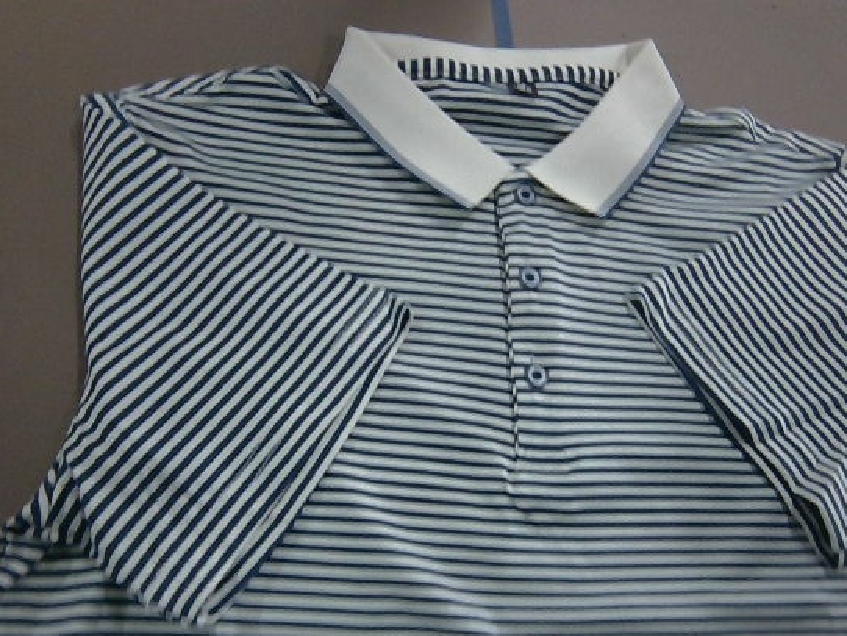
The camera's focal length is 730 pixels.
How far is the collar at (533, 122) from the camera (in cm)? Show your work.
Real span ~ 17.2 cm
Endpoints: (351, 115), (669, 128)
Apparent span = sqrt((669 - 351)**2 + (128 - 115)**2) = 318 px
Distance from the camera = focal length * real span / apparent span = 730 * 17.2 / 318 = 39.5 cm
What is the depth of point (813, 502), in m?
0.342
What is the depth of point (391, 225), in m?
0.357
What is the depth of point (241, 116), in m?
0.355
